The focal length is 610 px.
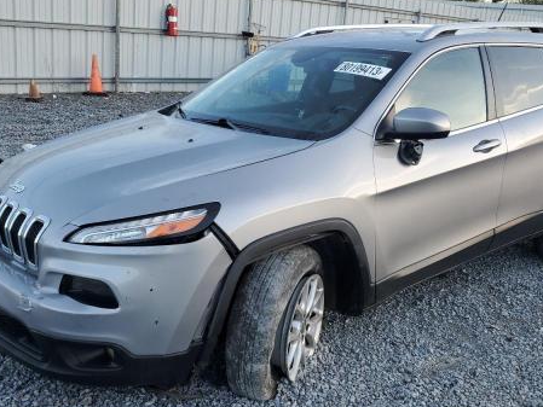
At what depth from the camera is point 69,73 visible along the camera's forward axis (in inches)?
468

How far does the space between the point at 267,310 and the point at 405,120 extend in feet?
3.89

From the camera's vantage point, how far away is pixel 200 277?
248 centimetres

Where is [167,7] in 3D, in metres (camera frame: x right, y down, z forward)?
(-2.12, -4.00, 12.68)

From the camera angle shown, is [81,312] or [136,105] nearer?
[81,312]

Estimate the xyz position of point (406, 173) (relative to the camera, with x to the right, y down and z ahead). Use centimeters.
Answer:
(71, -16, 319)

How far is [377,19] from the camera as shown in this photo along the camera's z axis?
16.4m

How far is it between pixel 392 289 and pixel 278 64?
5.30 feet

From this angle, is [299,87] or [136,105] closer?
[299,87]

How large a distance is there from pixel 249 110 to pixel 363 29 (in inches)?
47.7

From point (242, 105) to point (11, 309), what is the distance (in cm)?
175

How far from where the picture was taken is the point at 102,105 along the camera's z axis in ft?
36.3

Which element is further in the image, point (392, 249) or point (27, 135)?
point (27, 135)

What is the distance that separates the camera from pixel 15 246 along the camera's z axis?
2.65 m

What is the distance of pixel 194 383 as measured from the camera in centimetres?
297

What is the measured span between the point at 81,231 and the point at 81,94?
1021cm

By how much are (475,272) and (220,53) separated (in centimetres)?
1047

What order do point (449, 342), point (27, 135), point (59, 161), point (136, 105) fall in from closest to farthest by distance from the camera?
point (59, 161), point (449, 342), point (27, 135), point (136, 105)

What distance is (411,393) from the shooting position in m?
3.03

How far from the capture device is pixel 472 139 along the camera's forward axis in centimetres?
361

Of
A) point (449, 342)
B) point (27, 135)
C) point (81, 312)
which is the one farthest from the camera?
point (27, 135)

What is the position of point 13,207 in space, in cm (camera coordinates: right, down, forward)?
(-111, 2, 270)

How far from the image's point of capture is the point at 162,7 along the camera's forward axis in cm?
1274
